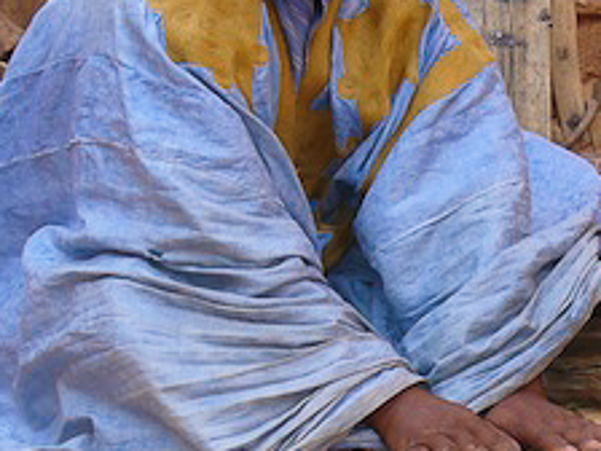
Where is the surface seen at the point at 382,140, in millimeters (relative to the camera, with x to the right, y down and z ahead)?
(129, -134, 3163)

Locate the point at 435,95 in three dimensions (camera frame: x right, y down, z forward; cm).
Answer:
(21, -21, 315)

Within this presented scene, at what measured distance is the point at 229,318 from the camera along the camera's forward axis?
2786 mm

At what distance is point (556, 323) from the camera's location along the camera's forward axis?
2.96 metres

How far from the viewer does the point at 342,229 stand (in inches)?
128

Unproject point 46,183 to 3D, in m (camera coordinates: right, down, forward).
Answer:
(-0.38, -0.06, 2.98)

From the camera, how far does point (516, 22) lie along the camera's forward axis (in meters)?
4.60

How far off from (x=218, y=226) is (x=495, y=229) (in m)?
0.47

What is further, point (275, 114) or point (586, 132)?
point (586, 132)

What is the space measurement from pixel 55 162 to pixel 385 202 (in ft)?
1.71

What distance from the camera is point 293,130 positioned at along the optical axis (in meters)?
3.12

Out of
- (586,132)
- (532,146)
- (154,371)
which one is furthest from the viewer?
(586,132)

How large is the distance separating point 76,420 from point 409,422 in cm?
47

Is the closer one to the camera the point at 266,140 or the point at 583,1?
the point at 266,140

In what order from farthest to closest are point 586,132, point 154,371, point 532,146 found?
1. point 586,132
2. point 532,146
3. point 154,371

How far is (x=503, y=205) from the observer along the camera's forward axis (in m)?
3.03

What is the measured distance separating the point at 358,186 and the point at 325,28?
27 centimetres

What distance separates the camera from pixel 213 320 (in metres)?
2.78

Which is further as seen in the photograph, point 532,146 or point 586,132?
point 586,132

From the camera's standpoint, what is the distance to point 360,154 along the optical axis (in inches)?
125

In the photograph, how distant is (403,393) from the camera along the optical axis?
112 inches

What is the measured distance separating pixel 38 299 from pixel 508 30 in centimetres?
203

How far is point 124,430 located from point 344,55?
0.72 metres
